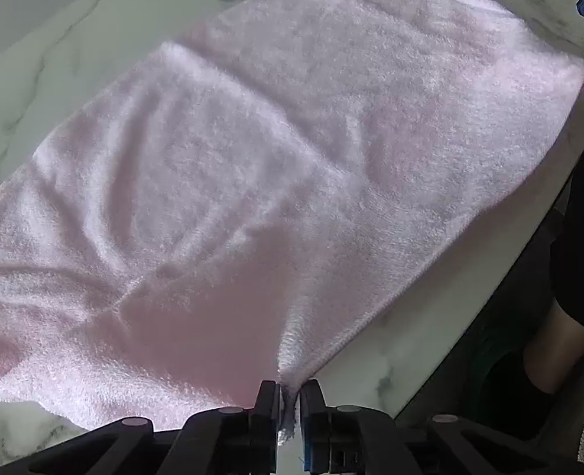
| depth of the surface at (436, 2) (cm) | 39.1 |
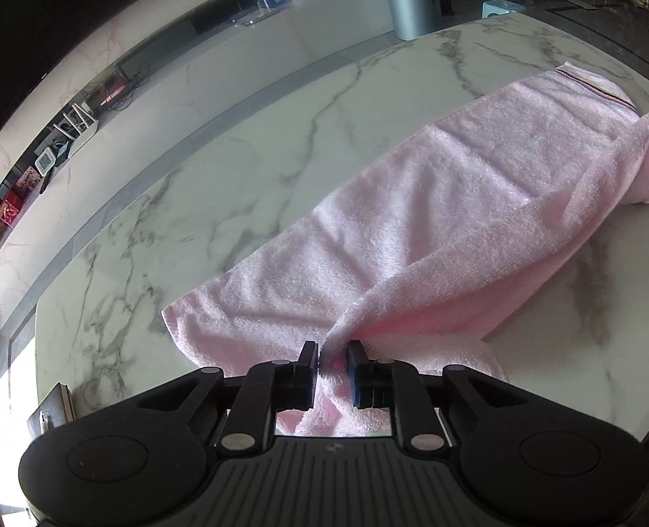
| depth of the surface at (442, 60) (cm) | 39.3 |
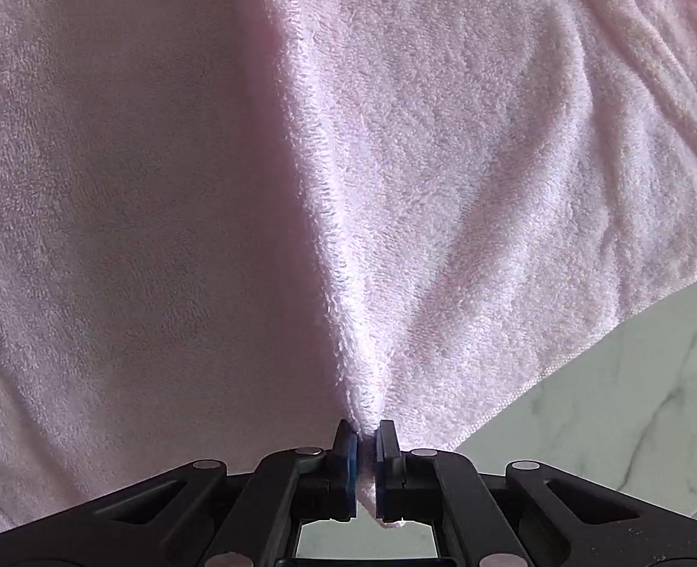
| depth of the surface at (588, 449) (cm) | 19.0 |
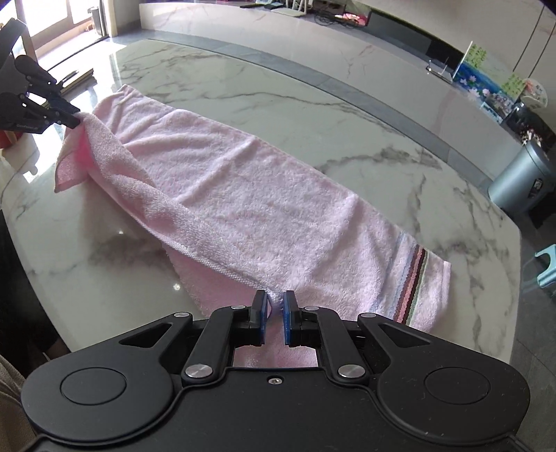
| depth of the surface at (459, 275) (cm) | 29.1 |
